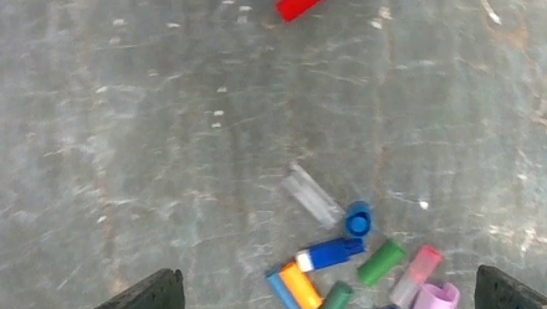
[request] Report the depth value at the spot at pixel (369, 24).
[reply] Roughly 30.4 centimeters.
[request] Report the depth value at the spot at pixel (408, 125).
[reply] Roughly 30.6 centimeters.
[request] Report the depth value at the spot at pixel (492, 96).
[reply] Roughly 29.5 centimeters.
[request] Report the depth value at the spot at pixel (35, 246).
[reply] Roughly 36.0 centimeters.
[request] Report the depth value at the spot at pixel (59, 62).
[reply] Roughly 34.2 centimeters.
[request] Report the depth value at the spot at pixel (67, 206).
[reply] Roughly 35.2 centimeters.
